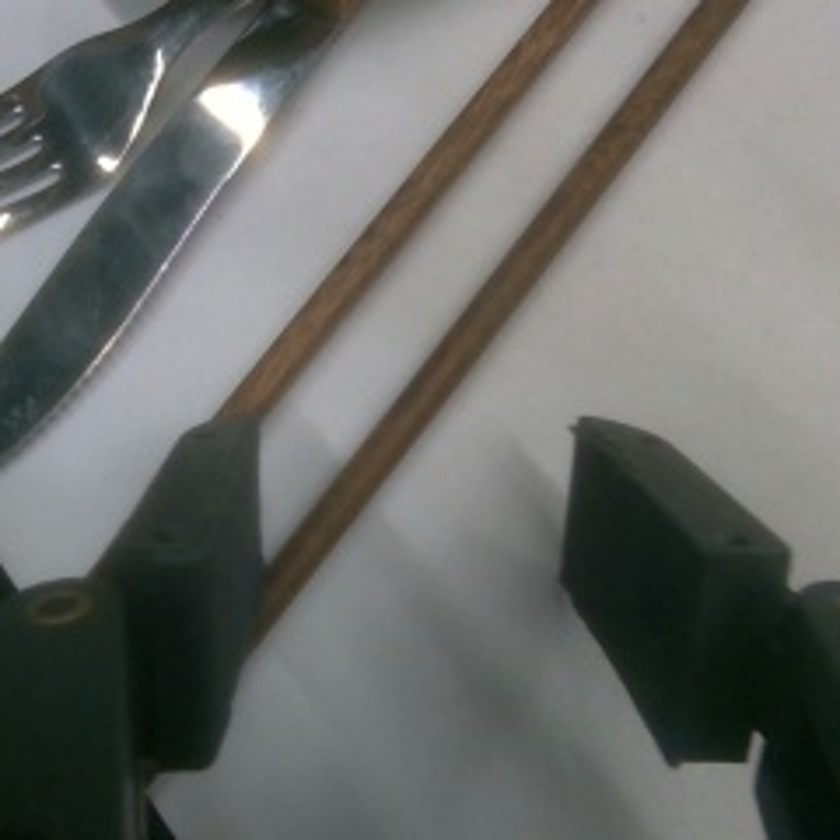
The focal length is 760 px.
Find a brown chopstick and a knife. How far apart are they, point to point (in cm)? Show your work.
Brown chopstick: pixel (344, 498), depth: about 11.2 cm
Knife: pixel (54, 348), depth: about 11.6 cm
Difference across the image: about 5.0 cm
Depth difference = 11.6 - 11.2 = 0.4 cm
Straight-line distance = sqrt(difference across the image^2 + depth difference^2) = sqrt(5.0^2 + 0.4^2) = 5.0 cm
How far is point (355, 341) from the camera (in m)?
0.120
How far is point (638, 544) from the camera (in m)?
0.077
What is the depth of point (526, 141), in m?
0.131
